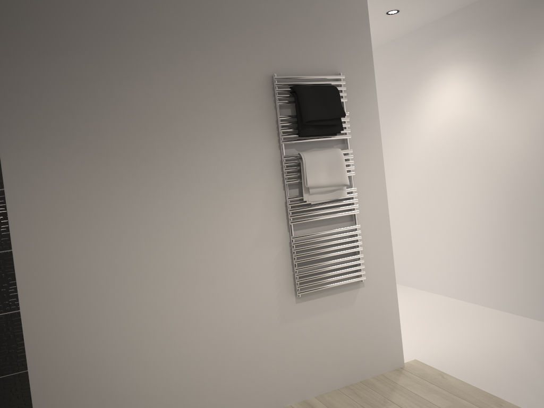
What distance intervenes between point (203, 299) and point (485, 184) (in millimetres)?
2623

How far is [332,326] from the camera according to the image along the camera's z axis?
2840 mm

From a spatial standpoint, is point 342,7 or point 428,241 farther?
point 428,241

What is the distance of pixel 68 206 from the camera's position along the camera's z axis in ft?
7.38

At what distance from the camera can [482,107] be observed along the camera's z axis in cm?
384

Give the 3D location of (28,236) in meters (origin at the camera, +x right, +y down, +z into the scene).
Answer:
(-1.12, 0.22, 2.18)

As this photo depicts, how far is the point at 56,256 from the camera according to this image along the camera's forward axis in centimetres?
222

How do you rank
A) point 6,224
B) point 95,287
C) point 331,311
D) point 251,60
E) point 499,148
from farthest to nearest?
point 499,148, point 331,311, point 251,60, point 95,287, point 6,224

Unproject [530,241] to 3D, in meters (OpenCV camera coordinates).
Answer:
(1.97, 0.40, 3.58)

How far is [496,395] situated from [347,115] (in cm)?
179

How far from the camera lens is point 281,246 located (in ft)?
8.89

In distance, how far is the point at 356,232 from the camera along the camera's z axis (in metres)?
2.87

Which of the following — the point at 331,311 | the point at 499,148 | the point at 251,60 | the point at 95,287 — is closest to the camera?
the point at 95,287

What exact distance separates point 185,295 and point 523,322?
2678mm

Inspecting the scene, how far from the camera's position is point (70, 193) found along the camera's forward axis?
7.39ft

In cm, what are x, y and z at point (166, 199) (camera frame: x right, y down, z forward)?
(-55, 6, 244)

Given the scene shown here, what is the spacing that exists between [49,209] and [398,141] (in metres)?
3.55

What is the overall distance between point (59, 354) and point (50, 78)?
1.30m

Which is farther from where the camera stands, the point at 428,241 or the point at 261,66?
the point at 428,241

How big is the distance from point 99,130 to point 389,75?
3.37 m

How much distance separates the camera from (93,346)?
2.29 m

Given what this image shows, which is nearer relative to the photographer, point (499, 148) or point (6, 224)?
point (6, 224)

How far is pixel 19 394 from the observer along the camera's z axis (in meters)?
2.15
